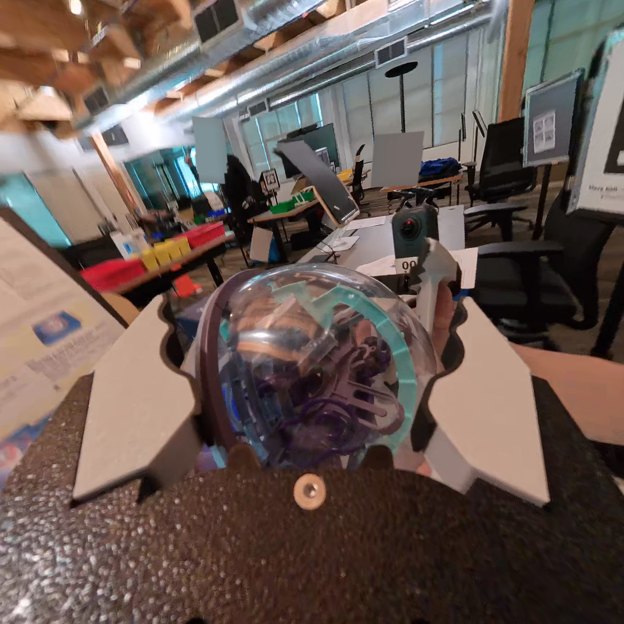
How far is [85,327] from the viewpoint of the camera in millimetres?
477

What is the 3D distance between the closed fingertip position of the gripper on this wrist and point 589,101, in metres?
0.728

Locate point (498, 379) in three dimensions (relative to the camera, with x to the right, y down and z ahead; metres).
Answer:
(0.056, 0.020, 0.079)

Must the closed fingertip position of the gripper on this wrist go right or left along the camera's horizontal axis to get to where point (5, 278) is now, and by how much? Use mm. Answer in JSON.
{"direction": "left", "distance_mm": 512}

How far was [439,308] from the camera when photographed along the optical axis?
0.675ft

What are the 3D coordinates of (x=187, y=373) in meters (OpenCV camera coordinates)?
(-0.038, 0.019, 0.080)

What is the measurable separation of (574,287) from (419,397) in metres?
1.189

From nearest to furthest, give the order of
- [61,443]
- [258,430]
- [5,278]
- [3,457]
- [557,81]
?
[61,443] < [258,430] < [3,457] < [5,278] < [557,81]

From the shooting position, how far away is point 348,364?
0.122 meters

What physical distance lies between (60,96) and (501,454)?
790.8 cm

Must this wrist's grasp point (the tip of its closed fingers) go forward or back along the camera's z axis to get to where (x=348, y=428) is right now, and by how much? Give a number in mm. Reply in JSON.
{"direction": "back", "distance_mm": 37}

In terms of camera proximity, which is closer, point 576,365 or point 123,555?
point 123,555

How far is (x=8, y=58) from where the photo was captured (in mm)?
3694

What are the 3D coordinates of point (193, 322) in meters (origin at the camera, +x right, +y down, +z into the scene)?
(-0.283, 0.026, 0.627)

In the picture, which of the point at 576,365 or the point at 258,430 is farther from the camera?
the point at 576,365

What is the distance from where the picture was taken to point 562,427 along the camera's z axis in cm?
6.6

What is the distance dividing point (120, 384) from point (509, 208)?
1500 mm

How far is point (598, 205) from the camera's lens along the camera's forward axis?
53.3 cm

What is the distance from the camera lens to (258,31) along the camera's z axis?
3.023 meters

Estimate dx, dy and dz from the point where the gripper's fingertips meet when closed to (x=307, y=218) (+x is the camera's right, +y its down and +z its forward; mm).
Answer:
(-76, -1500, 4076)

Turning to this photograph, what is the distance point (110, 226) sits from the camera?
327.7 centimetres

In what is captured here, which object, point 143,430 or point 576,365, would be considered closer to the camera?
point 143,430

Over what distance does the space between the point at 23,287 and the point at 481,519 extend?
661mm

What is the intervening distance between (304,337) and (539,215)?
1.740 metres

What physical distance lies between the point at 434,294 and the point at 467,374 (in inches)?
3.83

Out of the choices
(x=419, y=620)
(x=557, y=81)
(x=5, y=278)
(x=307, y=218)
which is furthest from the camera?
(x=307, y=218)

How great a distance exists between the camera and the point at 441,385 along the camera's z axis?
0.251ft
